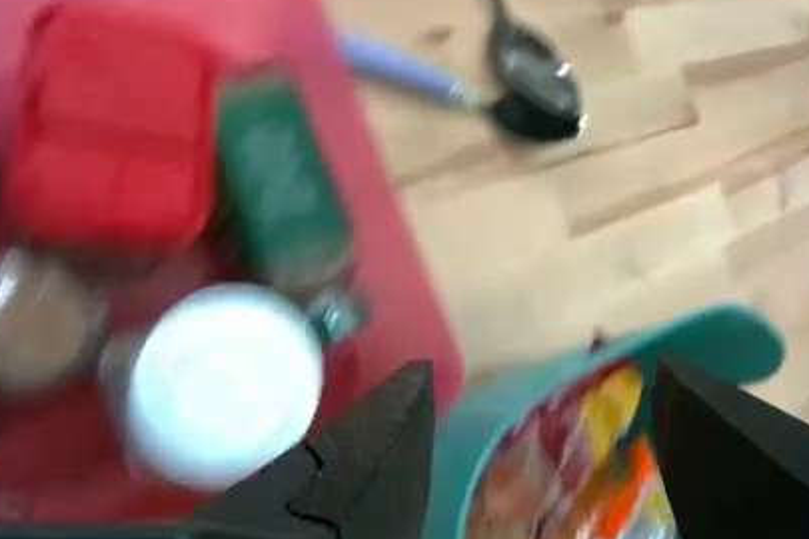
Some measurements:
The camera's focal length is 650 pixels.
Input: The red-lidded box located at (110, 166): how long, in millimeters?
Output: 67 mm
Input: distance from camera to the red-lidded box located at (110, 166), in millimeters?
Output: 173 mm
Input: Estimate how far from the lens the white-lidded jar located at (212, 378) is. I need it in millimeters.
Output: 157 mm
